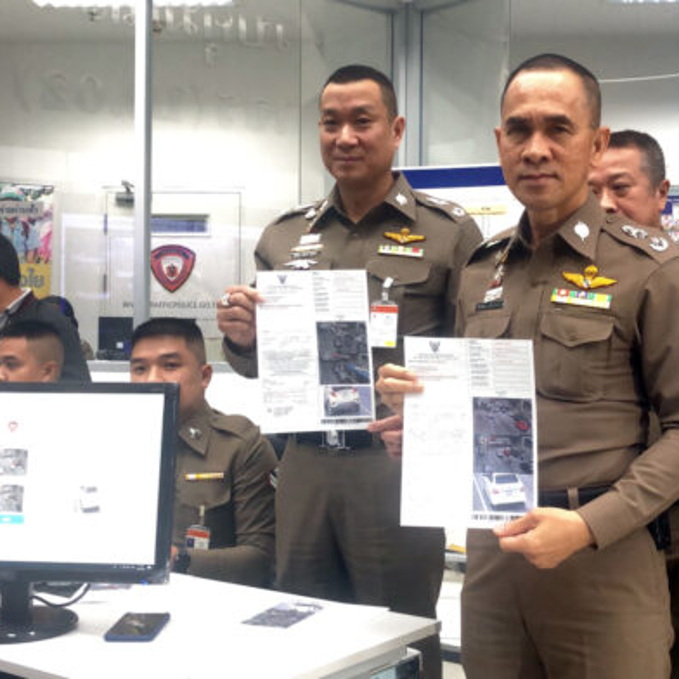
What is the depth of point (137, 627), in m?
1.711
